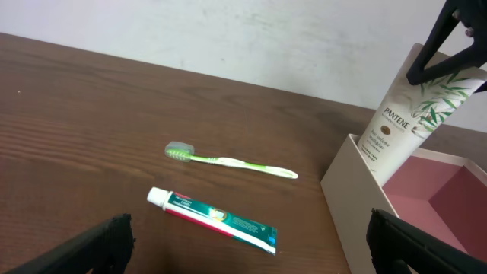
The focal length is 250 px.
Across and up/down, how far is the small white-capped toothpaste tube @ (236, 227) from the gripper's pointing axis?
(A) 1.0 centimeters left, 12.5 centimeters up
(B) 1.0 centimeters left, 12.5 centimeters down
B

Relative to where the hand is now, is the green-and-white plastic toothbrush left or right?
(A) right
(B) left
B

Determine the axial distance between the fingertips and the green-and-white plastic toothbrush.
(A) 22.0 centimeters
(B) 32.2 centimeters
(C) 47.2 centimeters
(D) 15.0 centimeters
A

